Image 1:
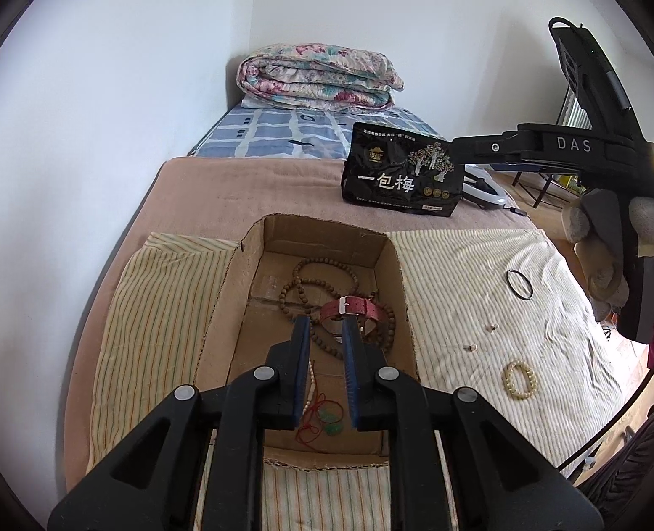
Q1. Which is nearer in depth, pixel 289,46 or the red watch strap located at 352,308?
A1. the red watch strap located at 352,308

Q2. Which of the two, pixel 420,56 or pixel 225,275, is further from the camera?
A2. pixel 420,56

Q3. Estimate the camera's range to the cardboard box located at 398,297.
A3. 265mm

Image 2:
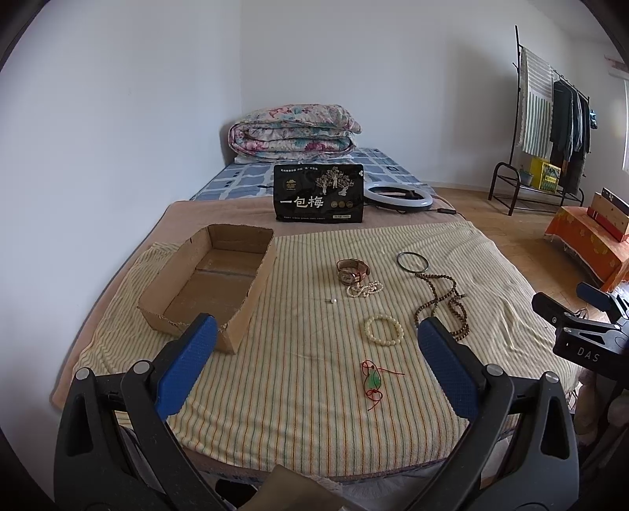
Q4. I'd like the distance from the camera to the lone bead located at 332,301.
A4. 394mm

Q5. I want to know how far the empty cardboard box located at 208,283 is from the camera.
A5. 422mm

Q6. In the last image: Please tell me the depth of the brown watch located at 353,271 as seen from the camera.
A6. 465mm

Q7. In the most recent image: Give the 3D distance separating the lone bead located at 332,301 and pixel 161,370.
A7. 344mm

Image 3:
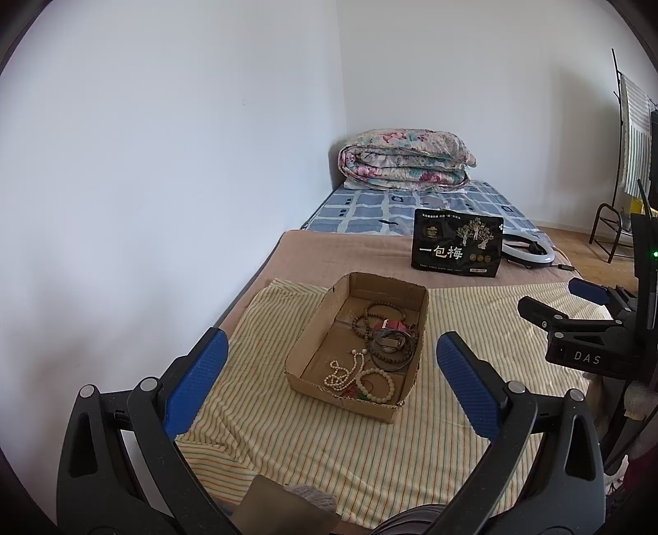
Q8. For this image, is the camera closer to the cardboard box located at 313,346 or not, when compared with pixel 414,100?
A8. yes

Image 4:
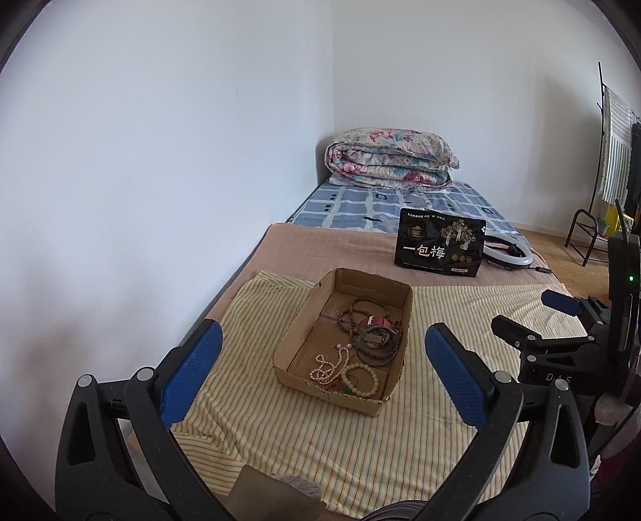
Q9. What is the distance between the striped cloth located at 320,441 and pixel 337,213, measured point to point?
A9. 824mm

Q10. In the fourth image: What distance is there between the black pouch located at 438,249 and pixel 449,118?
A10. 1364mm

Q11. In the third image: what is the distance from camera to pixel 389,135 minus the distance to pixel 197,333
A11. 725mm

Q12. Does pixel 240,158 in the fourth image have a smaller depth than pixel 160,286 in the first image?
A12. no

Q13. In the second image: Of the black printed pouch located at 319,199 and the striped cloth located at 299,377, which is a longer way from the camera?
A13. the black printed pouch

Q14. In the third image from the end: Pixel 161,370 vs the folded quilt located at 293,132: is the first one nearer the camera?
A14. yes

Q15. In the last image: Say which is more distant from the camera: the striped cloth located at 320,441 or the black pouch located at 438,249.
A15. the black pouch

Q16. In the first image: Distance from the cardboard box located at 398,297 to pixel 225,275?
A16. 176mm

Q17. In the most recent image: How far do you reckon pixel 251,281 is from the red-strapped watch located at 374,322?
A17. 306mm

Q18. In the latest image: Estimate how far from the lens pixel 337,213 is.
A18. 974mm

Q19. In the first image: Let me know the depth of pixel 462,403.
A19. 62mm

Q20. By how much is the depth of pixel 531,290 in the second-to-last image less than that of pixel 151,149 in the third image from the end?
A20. 95mm

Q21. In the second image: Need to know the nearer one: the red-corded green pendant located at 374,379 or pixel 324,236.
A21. the red-corded green pendant located at 374,379

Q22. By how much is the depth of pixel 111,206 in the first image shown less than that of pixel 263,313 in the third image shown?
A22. 199mm

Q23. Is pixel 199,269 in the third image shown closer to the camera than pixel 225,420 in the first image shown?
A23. no

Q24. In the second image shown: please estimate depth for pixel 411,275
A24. 447mm

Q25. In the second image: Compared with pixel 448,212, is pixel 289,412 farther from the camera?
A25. no

